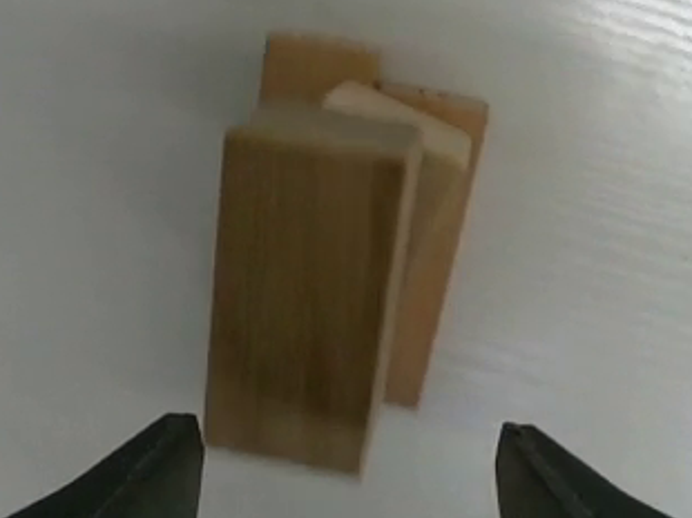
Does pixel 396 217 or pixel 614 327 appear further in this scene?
pixel 614 327

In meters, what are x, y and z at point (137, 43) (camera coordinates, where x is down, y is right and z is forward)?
(-0.051, -0.049, 0.211)

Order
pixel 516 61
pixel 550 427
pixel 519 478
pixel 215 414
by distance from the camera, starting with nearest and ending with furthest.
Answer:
pixel 519 478 → pixel 215 414 → pixel 516 61 → pixel 550 427

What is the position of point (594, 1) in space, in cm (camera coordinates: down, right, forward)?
(-5.5, 5.4, 19.2)

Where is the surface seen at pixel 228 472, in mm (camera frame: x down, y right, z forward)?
(60, -33, 245)

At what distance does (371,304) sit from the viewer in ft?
0.476

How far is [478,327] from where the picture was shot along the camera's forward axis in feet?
0.720

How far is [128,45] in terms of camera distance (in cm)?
21.2

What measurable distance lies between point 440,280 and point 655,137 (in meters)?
0.058

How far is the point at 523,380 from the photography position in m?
0.222

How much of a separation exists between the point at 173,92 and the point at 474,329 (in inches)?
3.68

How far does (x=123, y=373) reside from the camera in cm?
24.1

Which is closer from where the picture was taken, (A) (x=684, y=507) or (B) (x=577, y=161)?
(B) (x=577, y=161)

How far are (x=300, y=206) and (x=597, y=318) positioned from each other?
10.2cm

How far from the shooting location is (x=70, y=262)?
0.233 meters

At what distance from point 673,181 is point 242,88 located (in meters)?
0.102

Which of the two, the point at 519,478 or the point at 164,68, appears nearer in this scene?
the point at 519,478

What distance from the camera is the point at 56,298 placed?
23.7 cm

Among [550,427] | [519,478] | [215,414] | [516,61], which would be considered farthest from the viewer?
[550,427]

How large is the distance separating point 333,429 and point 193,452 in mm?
26

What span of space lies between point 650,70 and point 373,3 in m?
0.063

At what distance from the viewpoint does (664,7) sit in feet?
0.623

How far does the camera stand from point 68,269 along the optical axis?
9.20 inches
